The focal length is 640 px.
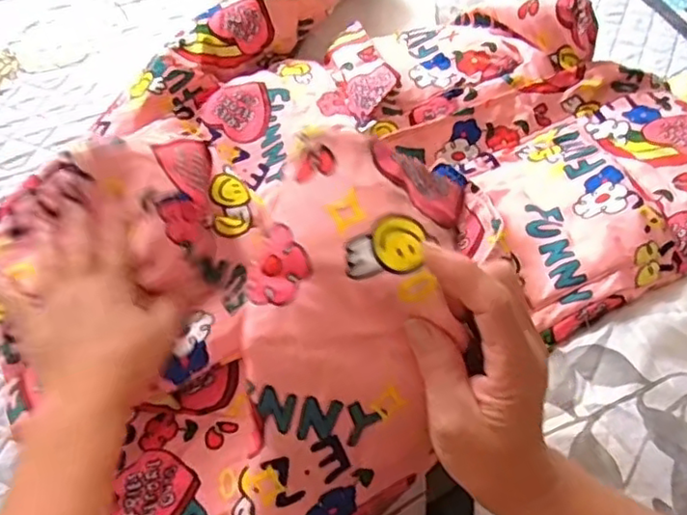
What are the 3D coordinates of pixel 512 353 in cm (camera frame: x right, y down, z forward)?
(8.6, 4.8, 31.4)

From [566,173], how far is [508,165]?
6.1 cm

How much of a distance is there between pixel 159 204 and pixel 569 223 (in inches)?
12.79

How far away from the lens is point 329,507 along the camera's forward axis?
0.38m

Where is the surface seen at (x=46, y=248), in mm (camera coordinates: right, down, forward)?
(-229, -7, 523)

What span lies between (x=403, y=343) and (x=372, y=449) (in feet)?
0.24

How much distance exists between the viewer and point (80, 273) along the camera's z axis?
1.629ft

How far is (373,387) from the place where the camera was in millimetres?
352

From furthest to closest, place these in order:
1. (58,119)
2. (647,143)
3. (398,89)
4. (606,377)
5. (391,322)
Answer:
(58,119), (398,89), (647,143), (606,377), (391,322)

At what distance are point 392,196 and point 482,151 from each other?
0.30 meters

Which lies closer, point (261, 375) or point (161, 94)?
point (261, 375)

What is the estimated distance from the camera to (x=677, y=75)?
0.76 metres

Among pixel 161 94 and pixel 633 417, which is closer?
pixel 633 417

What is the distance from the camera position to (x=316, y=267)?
13.57 inches

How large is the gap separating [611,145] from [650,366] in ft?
0.82

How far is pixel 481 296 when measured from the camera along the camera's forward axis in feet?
1.02

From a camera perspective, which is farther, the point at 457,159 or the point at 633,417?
the point at 457,159

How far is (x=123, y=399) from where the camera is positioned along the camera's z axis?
42.7 centimetres

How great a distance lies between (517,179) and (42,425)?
413 mm

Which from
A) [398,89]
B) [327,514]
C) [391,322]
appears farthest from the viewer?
[398,89]

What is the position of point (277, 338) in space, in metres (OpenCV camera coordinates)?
(-0.033, 0.043, 0.342)

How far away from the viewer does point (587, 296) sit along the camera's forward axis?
472 millimetres

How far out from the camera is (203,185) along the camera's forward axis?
0.53 m
